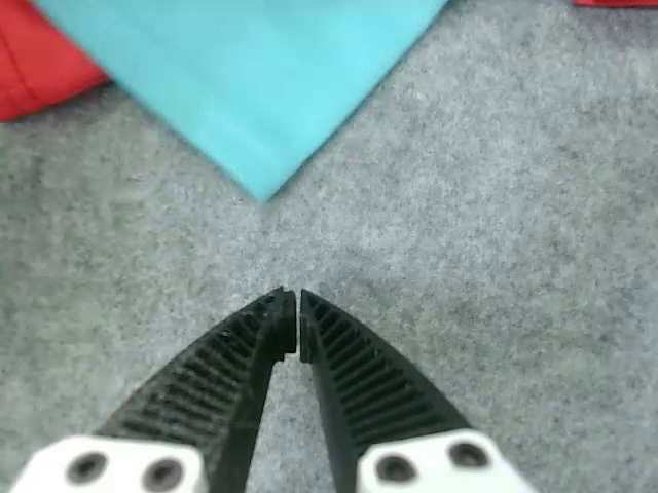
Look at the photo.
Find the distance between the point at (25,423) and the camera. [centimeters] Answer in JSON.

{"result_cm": 13.3}

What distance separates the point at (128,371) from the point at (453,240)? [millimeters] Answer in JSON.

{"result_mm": 101}

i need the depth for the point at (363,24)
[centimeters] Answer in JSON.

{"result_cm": 13.9}

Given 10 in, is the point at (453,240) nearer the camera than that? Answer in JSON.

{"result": true}

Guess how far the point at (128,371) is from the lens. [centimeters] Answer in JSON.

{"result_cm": 13.4}

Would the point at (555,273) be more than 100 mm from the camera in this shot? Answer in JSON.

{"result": true}

